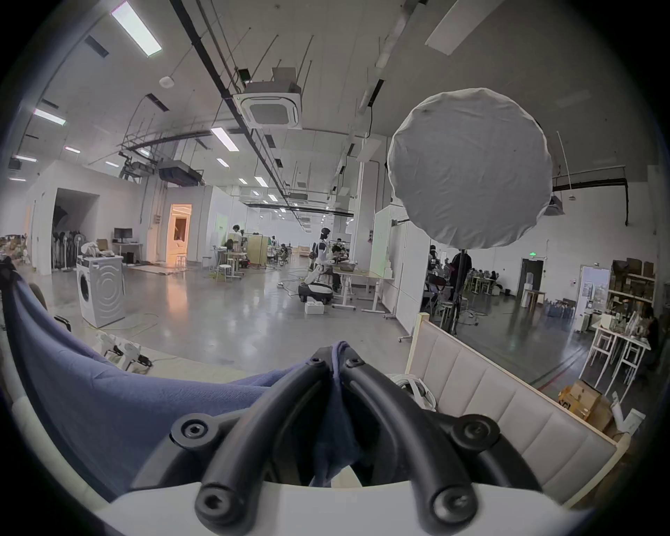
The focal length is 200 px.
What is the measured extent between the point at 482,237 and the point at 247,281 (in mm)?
5492

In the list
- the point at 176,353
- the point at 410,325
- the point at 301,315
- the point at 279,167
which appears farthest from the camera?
the point at 279,167

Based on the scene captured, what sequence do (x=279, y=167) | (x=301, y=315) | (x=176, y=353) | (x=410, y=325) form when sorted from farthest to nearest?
(x=279, y=167) → (x=301, y=315) → (x=410, y=325) → (x=176, y=353)

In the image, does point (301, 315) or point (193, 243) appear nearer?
point (301, 315)

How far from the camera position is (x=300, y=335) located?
2547mm

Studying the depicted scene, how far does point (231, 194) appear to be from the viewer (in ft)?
21.664

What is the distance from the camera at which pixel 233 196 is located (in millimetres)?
6536

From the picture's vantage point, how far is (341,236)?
6.990 m

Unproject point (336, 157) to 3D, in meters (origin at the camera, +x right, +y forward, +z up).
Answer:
(0.058, 6.756, 4.195)

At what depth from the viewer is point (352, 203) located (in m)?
6.932

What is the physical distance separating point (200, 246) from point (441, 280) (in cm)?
722.3

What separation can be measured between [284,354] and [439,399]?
1.717m

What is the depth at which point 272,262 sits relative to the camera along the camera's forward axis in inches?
268.42

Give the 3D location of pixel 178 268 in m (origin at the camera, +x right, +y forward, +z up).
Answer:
(-5.181, 5.243, -0.003)

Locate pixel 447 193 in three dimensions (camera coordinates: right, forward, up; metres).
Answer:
(0.536, 0.804, 0.354)

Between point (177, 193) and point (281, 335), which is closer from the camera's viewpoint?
point (281, 335)

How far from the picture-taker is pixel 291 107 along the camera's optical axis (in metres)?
2.346

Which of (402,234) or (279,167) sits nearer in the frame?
(402,234)

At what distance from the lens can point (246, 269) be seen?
657.4cm

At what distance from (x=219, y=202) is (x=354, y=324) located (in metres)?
6.389

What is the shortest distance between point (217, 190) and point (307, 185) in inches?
136.29

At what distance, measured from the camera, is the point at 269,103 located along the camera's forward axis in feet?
7.209

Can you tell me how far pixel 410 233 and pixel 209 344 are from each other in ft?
10.826
